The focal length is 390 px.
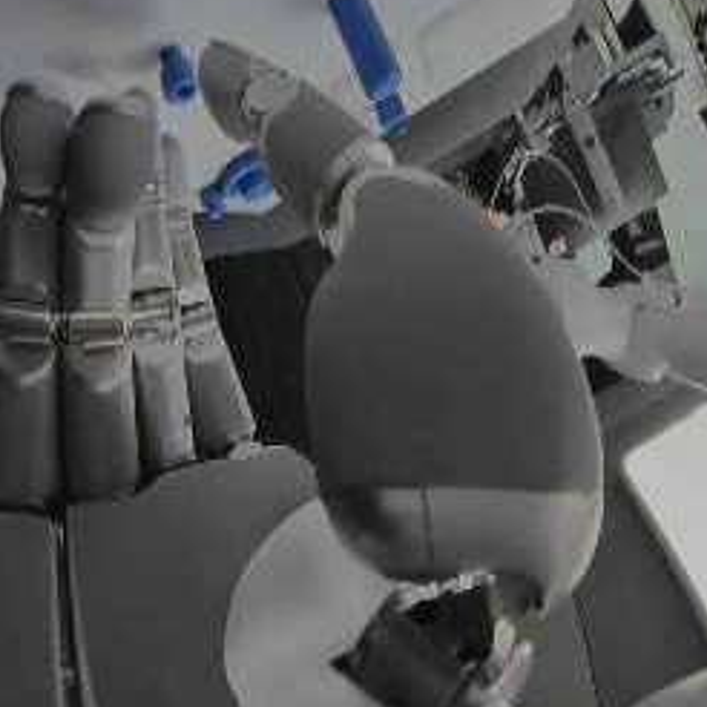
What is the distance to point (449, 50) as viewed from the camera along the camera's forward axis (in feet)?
0.819

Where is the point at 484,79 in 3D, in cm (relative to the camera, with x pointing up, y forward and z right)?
(23.6, 38.4, 16.1)

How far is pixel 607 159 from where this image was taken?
3.694ft

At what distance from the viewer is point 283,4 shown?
12.4cm

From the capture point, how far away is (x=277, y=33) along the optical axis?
140 millimetres

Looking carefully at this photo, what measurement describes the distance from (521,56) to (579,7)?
8.1 centimetres

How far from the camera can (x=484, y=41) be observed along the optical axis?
0.267 meters

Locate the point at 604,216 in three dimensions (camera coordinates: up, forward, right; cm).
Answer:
(31.5, 119.1, 89.0)

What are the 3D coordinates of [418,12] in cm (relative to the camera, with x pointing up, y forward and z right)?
(15.2, 18.5, 4.5)

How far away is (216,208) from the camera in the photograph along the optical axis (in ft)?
0.904

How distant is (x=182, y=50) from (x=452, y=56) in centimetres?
22.9

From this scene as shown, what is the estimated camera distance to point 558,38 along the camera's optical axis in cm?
37.7

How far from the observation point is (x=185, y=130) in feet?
0.573

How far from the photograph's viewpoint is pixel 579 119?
1.126 metres
